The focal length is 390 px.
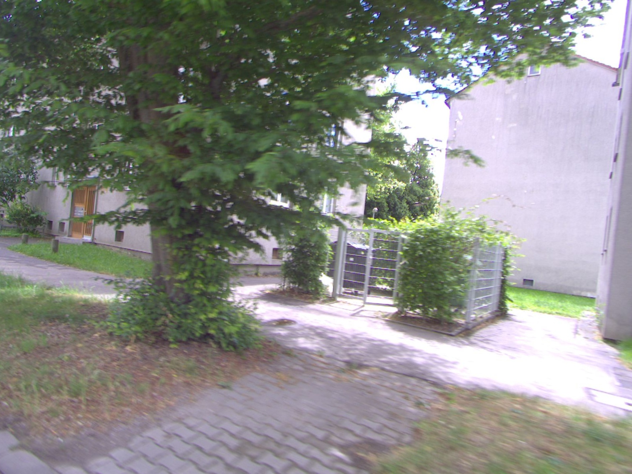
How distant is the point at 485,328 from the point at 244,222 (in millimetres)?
6481

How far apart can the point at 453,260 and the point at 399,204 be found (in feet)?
170

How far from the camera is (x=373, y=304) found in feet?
28.1

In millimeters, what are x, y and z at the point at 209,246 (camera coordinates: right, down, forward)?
(-1130, 99, 4095)

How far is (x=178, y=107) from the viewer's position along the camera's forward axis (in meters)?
2.54

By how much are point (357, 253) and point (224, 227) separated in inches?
206

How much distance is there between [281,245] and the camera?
12.8ft

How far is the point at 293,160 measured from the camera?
279 centimetres

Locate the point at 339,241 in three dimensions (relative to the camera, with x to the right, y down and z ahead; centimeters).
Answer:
(57, 11, 955)

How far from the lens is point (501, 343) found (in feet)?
22.4

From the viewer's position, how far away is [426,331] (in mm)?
6993

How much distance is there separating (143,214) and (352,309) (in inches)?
211

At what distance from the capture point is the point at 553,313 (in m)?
12.6

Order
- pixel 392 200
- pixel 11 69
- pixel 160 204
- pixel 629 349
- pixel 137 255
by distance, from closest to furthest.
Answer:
pixel 11 69 < pixel 160 204 < pixel 629 349 < pixel 137 255 < pixel 392 200

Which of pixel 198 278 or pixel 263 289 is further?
pixel 263 289

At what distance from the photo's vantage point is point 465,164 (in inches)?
190

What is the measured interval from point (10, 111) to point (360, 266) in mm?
7001

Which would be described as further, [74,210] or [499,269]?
[74,210]

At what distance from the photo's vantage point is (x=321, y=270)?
927 centimetres

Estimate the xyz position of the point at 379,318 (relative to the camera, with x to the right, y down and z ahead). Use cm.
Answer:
(123, 155, 769)

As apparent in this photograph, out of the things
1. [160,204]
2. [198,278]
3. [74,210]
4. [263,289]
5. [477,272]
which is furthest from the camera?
[74,210]

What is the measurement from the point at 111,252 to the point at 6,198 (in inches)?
295

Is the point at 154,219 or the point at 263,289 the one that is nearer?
the point at 154,219
